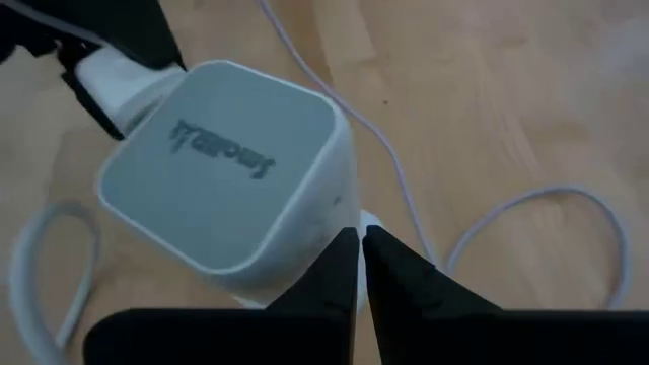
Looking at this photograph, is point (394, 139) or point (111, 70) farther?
point (394, 139)

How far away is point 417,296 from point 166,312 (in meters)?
0.043

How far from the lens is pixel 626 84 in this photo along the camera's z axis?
0.809ft

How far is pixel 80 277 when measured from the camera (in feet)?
0.783

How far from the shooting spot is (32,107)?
325mm

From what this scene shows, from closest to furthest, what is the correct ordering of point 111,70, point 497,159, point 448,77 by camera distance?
1. point 111,70
2. point 497,159
3. point 448,77

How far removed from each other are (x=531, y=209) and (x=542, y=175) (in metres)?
0.027

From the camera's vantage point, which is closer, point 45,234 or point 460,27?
point 45,234

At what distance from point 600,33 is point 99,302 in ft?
1.452

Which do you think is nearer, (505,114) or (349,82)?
(505,114)

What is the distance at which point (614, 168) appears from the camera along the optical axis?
220 mm

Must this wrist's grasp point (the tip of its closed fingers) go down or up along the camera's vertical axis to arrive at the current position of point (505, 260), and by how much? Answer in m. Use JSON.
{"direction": "down", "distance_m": 0.030}

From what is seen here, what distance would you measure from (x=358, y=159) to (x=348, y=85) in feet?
0.243

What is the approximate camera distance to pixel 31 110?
323 mm

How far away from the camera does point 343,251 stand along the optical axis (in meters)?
0.081

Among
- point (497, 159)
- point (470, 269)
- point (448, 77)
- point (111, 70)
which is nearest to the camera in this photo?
point (111, 70)

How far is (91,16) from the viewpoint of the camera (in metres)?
0.132

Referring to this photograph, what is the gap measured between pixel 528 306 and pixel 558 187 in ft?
0.278

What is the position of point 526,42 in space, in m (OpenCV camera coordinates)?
(0.170, -0.121, 0.277)

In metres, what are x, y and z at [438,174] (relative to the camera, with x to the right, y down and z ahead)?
(0.080, -0.006, 0.236)

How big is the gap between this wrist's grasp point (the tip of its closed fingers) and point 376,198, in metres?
0.128

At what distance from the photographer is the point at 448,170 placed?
236mm

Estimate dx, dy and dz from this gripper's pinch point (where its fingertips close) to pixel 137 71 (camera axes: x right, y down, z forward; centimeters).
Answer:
(-8.8, -6.4, 2.3)

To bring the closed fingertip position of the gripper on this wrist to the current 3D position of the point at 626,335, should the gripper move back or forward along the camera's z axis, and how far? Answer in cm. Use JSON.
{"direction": "back", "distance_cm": 7.5}

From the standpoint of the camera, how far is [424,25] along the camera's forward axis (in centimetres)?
30.1

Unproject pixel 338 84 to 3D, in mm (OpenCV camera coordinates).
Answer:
(9, -86, 284)

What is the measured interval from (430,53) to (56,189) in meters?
0.344
